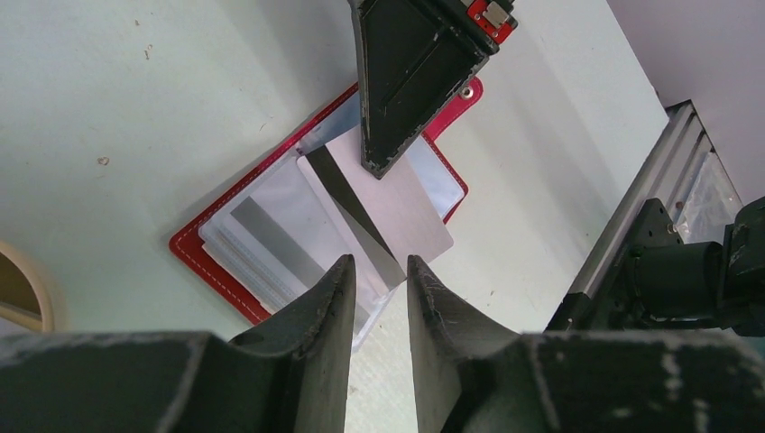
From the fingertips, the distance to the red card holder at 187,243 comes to 0.09 m.
